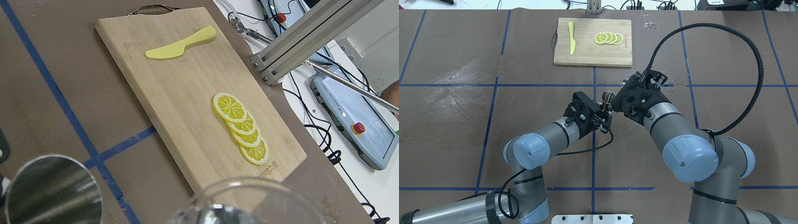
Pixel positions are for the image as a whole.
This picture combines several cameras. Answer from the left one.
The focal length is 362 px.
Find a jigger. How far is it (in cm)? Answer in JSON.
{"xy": [54, 204], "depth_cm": 19.2}
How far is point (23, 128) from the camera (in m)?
0.376
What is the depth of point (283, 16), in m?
1.039
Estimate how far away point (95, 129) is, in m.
0.425
